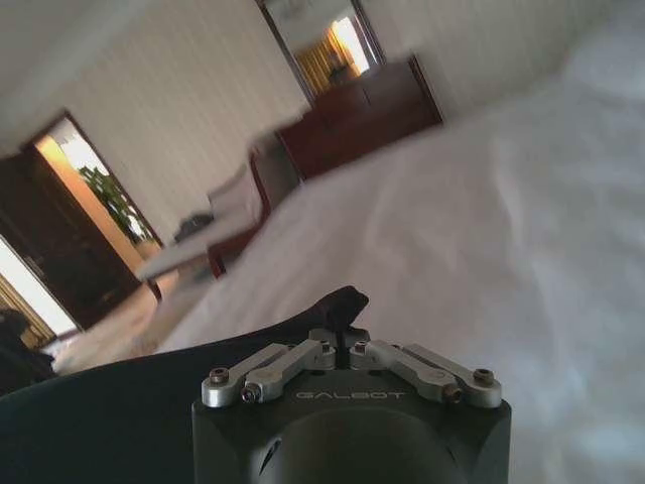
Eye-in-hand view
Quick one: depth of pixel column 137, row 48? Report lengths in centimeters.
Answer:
Approximately 355.2 cm
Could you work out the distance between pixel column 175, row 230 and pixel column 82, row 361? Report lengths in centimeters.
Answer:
Approximately 160.9 cm
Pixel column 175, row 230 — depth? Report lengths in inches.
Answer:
Approximately 173.2 in
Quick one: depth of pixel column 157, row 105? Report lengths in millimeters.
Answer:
Approximately 3762 mm
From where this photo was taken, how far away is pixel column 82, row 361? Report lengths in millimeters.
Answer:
Approximately 3414 mm
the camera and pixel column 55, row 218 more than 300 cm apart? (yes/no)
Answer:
Yes
